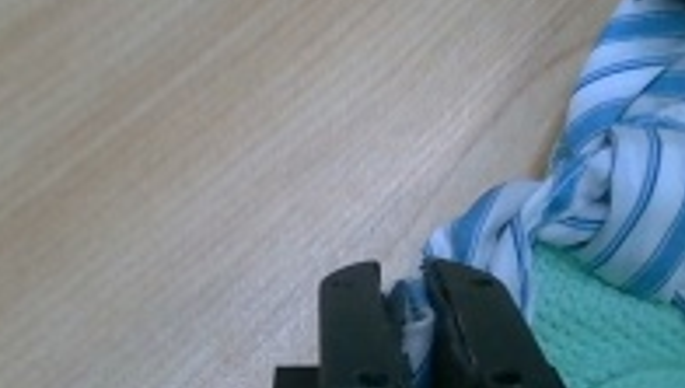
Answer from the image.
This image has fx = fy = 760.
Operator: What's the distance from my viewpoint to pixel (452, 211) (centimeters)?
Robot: 13.7 centimeters
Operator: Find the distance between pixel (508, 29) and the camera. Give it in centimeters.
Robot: 15.5 centimeters
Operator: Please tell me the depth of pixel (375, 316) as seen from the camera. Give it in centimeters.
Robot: 8.5 centimeters
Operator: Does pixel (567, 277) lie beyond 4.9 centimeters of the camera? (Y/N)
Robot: Y
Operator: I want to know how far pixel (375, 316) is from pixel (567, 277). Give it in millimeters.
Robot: 37 millimeters
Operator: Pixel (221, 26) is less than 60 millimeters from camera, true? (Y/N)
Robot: N
